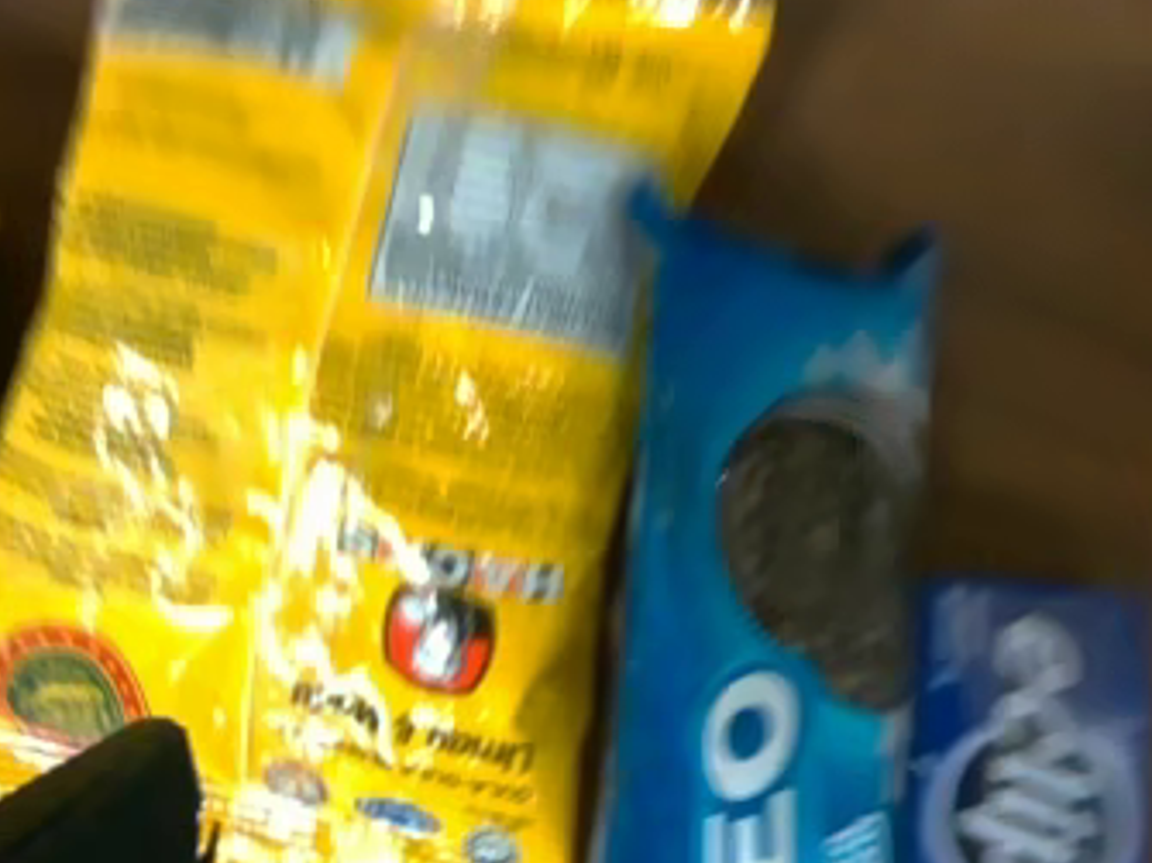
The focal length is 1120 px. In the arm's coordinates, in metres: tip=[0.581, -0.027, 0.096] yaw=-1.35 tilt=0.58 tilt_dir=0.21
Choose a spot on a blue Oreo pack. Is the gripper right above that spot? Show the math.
Blue Oreo pack: at (758, 679)
Spot straight below the gripper: (661, 707)
Offset right in the image ~ 0.013 m
Offset up in the image ~ 0.005 m
Image right, in the arm's axes = (cos(yaw), sin(yaw)) = (cos(-1.35), sin(-1.35)) = (0.219, -0.976)
Image up, in the arm's axes = (-sin(yaw), cos(yaw)) = (0.976, 0.219)
Move = offset right * image right + offset up * image up = 0.013 * (0.219, -0.976) + 0.005 * (0.976, 0.219) = (0.008, -0.012) m
Goal = tip + move = (0.581, -0.027) + (0.008, -0.012) = (0.589, -0.039) m
Length of the move = sqrt(0.008**2 + (-0.012)**2) = 0.014 m
Lined up (within 0.02 m)? 0.014 < 0.02, so yes
